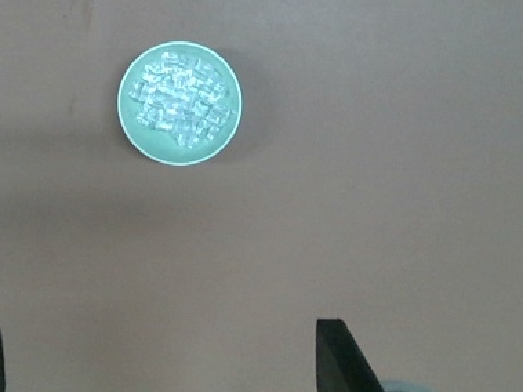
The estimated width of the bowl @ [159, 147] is 13.7 cm.
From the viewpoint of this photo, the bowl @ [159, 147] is 61.1 cm away.
